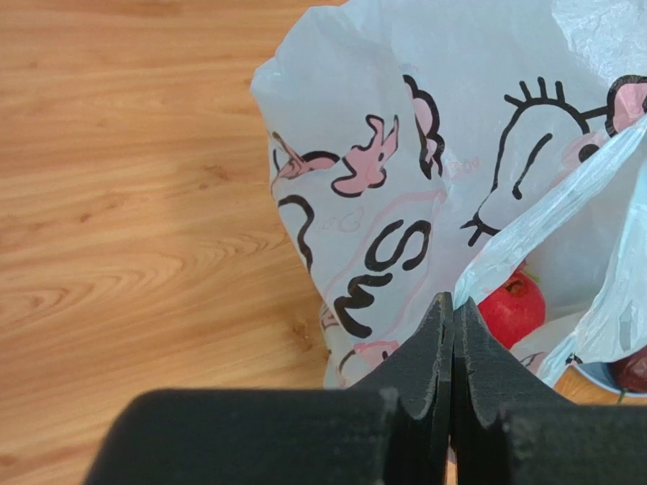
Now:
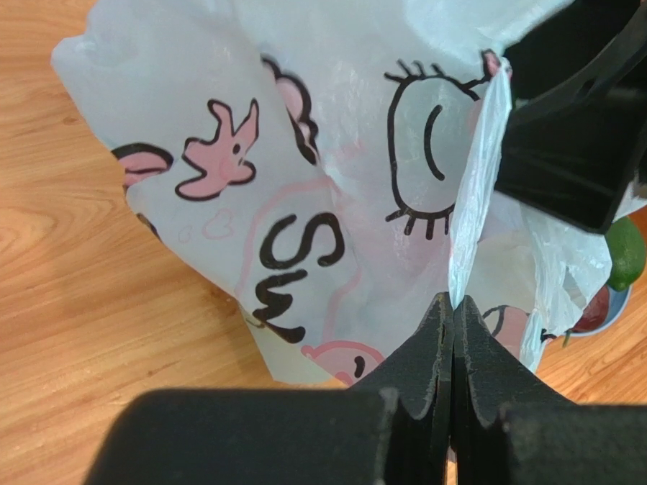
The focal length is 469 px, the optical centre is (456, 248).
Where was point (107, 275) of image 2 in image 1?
[215, 309]
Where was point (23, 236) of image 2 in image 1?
[160, 274]
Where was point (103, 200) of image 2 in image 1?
[219, 248]
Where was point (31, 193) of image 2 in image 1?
[170, 241]
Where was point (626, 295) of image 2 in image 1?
out of view
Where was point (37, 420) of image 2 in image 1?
hidden
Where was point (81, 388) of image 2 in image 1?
hidden
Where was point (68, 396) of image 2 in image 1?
hidden
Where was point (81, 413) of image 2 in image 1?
hidden
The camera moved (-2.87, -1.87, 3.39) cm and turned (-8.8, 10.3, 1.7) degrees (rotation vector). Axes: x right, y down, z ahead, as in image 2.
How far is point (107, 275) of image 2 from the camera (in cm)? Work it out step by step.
Match in image 1: (215, 309)
Lens distortion: small
Without the rotation = (215, 309) rotated by (8.8, -10.3, -1.7) degrees = (101, 249)
Parallax in y = 249 − 275 = -26 px
Pixels from centre = 249 − 248 = 1 px
Depth = (focal length × move down − pixels from centre × move ahead) / parallax = (469 × (-1.87) − 1 × 3.39) / (-26) = (-877.03 − 3.39) / (-26) = -880.42 / (-26) = 33.9 cm
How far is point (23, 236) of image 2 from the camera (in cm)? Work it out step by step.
Match in image 1: (160, 274)
Lens distortion: small
Without the rotation = (160, 274) rotated by (8.8, -10.3, -1.7) degrees = (25, 212)
Parallax in y = 212 − 236 = -24 px
Pixels from centre = 212 − 248 = -36 px
Depth = (focal length × move down − pixels from centre × move ahead) / parallax = (469 × (-1.87) − (-36) × 3.39) / (-24) = (-877.03 − (-122.04)) / (-24) = -754.99 / (-24) = 31.5 cm
